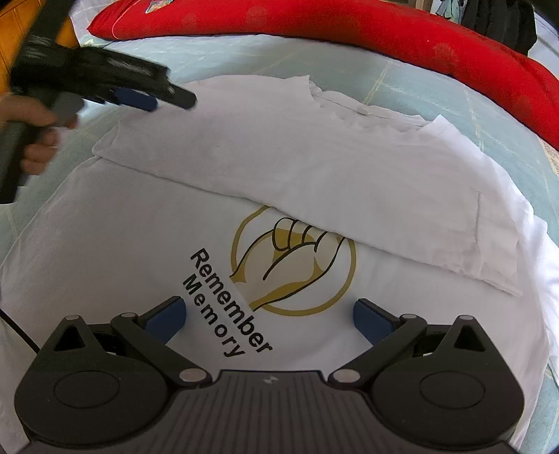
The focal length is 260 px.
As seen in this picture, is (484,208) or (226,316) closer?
(226,316)

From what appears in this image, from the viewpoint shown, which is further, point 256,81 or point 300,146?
point 256,81

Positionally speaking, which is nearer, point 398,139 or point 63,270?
point 63,270

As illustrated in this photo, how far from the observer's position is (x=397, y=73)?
1.087 feet

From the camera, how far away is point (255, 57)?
356 millimetres

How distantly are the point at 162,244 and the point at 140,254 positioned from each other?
0.018 m

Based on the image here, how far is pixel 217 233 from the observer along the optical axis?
0.550ft

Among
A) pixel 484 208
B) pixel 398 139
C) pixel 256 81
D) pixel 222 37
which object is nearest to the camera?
pixel 484 208

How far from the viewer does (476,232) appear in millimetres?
159

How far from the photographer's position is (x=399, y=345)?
0.068m

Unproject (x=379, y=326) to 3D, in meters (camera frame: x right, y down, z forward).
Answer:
(0.047, 0.036, 0.100)

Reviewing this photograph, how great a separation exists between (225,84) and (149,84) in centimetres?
15.6

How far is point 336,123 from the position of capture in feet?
0.760

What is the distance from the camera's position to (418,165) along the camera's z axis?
198 millimetres

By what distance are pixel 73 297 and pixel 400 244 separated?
23.3 cm

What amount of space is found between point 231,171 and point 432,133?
0.697ft

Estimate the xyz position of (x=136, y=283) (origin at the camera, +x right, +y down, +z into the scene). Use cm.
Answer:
(-8.7, 2.7, 15.2)

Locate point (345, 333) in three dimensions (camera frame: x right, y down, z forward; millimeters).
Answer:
(41, 51, 133)

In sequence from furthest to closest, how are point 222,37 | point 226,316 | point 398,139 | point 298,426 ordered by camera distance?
1. point 222,37
2. point 398,139
3. point 226,316
4. point 298,426

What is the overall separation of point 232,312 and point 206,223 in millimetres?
64

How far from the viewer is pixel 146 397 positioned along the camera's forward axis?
4.5 centimetres

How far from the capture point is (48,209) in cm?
19.4

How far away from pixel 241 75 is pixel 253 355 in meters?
0.327
